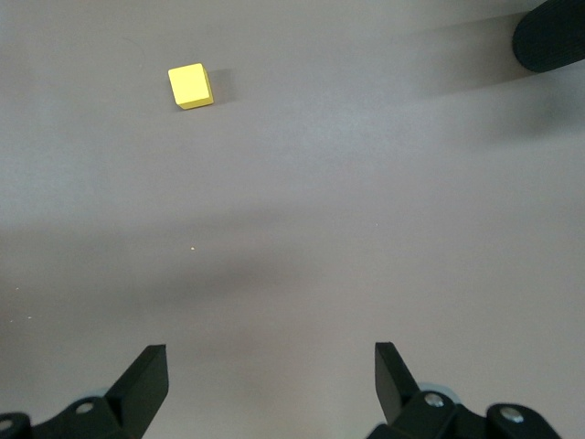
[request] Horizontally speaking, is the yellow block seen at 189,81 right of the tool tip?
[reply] Nope
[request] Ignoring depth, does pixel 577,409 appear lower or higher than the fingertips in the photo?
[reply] Lower.
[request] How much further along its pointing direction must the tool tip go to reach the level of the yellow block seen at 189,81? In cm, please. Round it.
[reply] Approx. 37 centimetres.
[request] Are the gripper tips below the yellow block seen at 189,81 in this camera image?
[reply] Yep.
